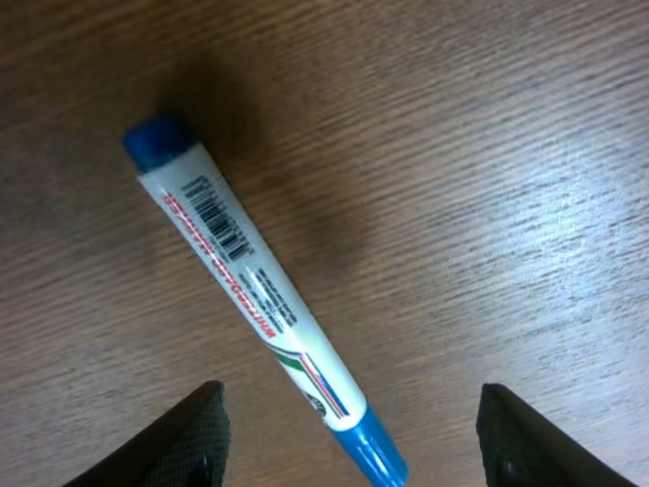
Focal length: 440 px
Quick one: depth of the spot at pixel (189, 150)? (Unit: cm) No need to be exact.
around 10 centimetres
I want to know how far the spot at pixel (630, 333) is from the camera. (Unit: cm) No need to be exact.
around 14 centimetres
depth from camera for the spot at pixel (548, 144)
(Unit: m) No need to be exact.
around 0.11 metres
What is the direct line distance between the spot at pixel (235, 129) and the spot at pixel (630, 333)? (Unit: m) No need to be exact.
around 0.14 metres
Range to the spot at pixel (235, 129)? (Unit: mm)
around 105 millimetres
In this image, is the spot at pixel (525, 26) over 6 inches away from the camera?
no
